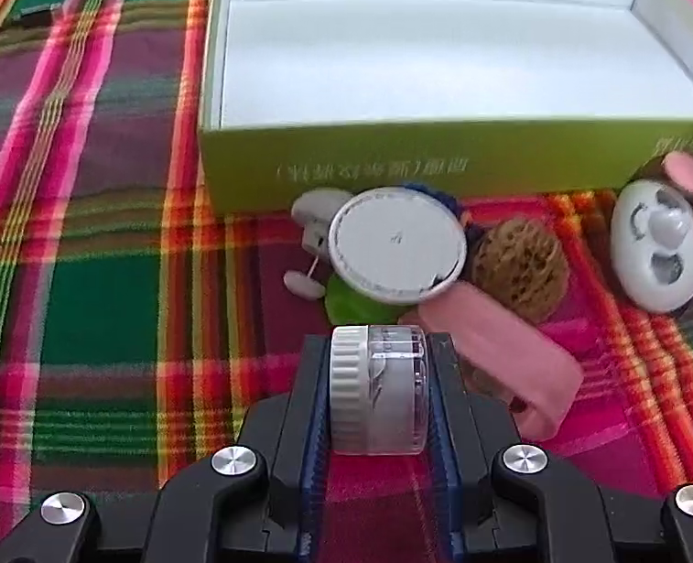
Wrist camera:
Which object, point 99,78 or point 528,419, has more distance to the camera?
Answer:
The farther one is point 99,78.
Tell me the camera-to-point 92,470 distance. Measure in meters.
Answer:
I'd say 0.130 m.
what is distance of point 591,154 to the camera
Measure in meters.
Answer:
I'd estimate 0.174 m.
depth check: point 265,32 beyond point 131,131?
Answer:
Yes
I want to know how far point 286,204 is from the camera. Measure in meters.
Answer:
I'd estimate 0.175 m.
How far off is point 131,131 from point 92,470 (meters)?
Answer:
The distance is about 0.126 m.
